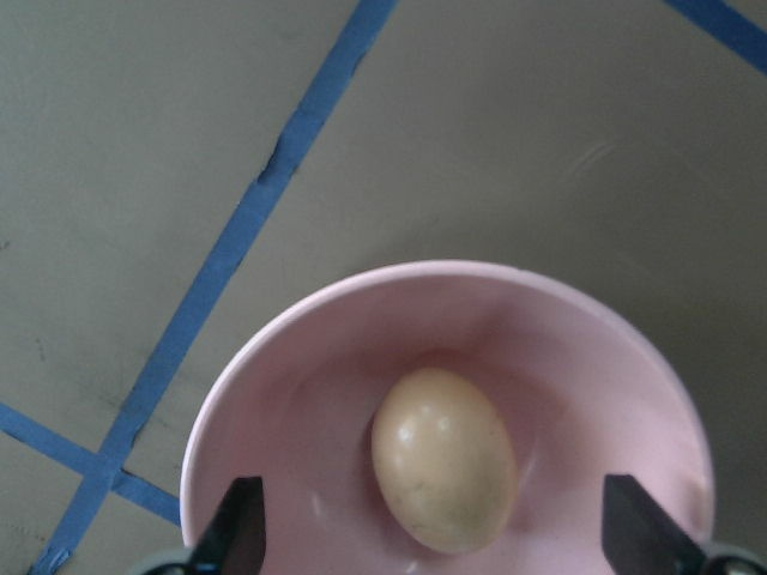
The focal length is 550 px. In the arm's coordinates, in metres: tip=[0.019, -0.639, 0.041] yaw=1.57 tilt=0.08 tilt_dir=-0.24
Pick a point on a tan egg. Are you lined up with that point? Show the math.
Tan egg: at (444, 454)
Where the gripper would land: (428, 479)
Offset right in the picture: about 0.005 m
Offset up in the picture: about 0.007 m
Picture right, in the arm's axes = (cos(yaw), sin(yaw)) = (cos(1.57), sin(1.57)) = (0.001, 1.000)
Picture up, in the arm's axes = (-sin(yaw), cos(yaw)) = (-1.000, 0.001)
Move = offset right * picture right + offset up * picture up = 0.005 * (0.001, 1.000) + 0.007 * (-1.000, 0.001) = (-0.007, 0.005) m
Target = tip + move = (0.019, -0.639) + (-0.007, 0.005) = (0.012, -0.634) m
Distance to move = sqrt((-0.007)^2 + 0.005^2) = 0.009 m
Lined up (within 0.02 m)? 0.009 < 0.02, so yes
